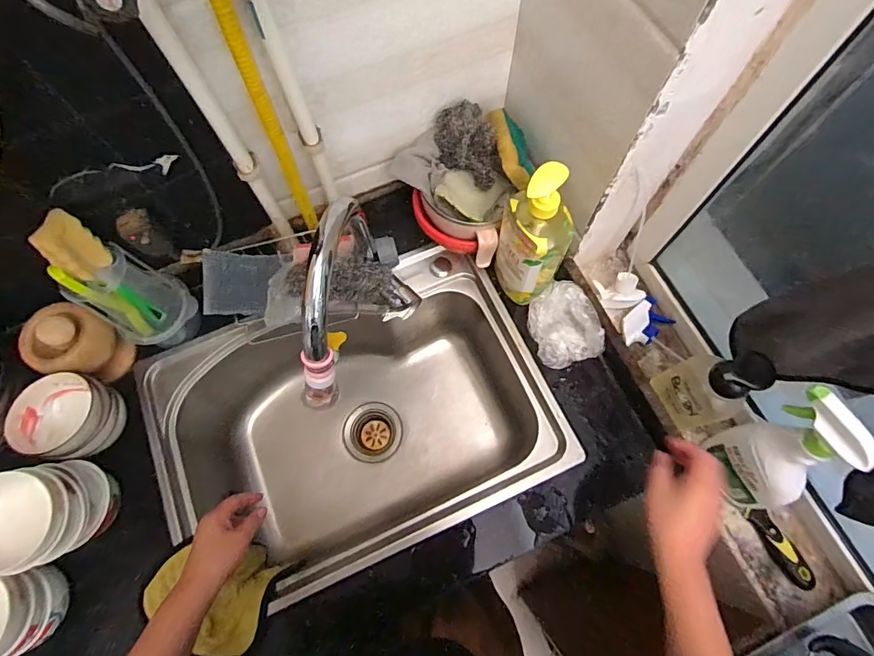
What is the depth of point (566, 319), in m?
0.666
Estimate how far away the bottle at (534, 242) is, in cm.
62.7
